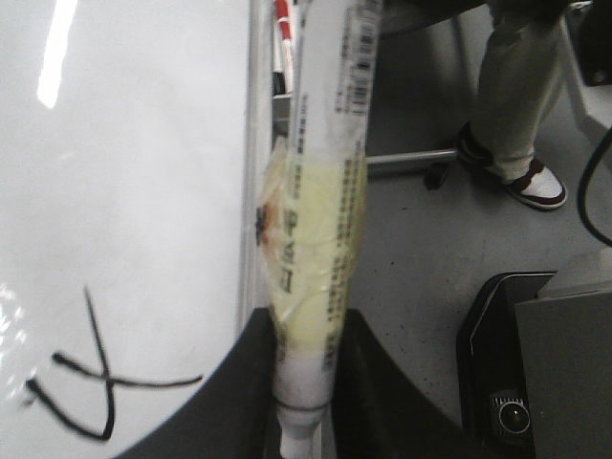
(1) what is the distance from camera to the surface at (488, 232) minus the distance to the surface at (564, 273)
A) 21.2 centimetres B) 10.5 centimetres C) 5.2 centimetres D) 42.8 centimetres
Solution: A)
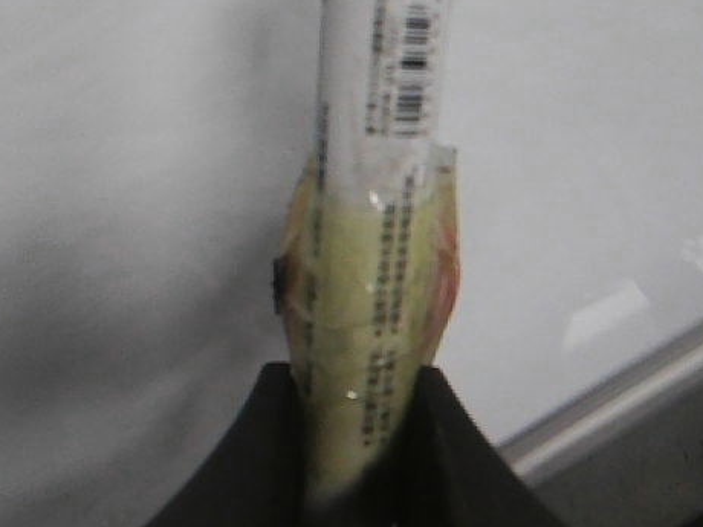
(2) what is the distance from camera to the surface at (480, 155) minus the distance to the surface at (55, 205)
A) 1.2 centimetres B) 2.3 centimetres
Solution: B)
